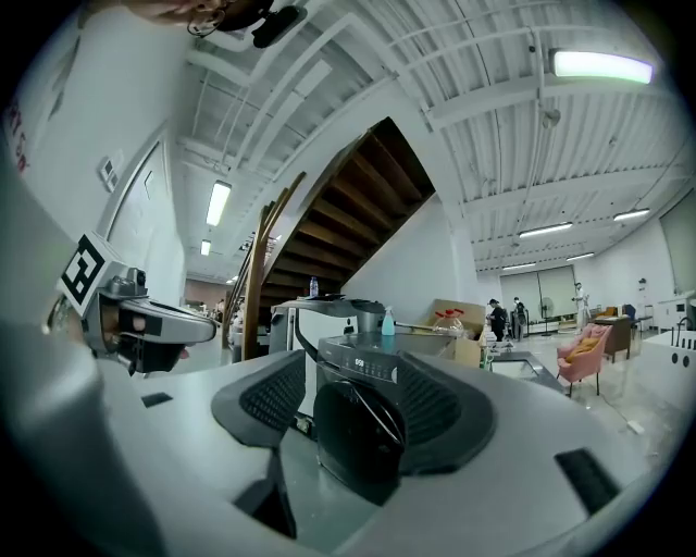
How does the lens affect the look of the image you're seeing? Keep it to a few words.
Strong fisheye distortion with dark corners
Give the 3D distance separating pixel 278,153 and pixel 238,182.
Approximately 0.77 m
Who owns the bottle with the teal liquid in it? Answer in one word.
Unknown
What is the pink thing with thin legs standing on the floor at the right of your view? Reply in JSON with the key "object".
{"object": "armchair"}
